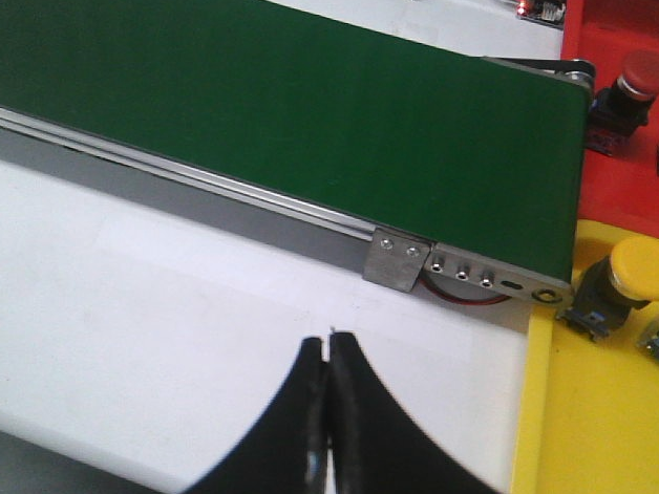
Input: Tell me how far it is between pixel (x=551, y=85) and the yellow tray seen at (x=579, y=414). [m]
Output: 0.210
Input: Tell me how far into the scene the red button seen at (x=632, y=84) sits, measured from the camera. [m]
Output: 0.351
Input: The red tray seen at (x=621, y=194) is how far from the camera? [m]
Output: 0.394
